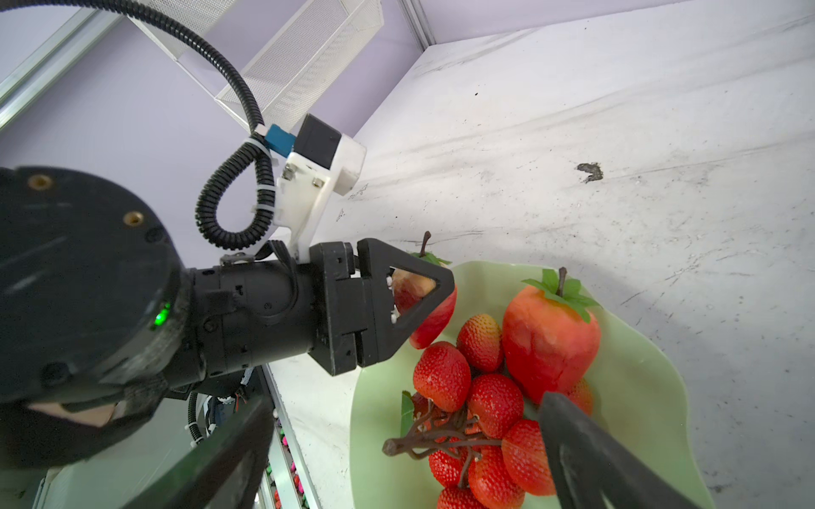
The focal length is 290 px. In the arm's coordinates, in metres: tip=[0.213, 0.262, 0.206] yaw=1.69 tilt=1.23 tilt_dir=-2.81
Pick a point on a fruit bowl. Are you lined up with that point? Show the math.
Fruit bowl: at (635, 380)
Where the gripper would land if lowered vertically: (499, 451)
Gap right in the picture ≈ 0.083 m
Gap up in the picture ≈ 0.029 m
Picture right, in the arm's axes = (cos(yaw), sin(yaw)) = (cos(1.69), sin(1.69)) = (-0.119, 0.993)
Picture up, in the arm's axes = (-sin(yaw), cos(yaw)) = (-0.993, -0.119)
Move = gap right * picture right + gap up * picture up = 0.083 * (-0.119, 0.993) + 0.029 * (-0.993, -0.119) = (-0.039, 0.079) m
Target = tip + move = (0.213, 0.262) + (-0.039, 0.079) = (0.174, 0.341) m
Length of the move = sqrt((-0.039)^2 + 0.079^2) = 0.088 m
Lined up (within 0.02 m)? 0.088 >= 0.02, so no
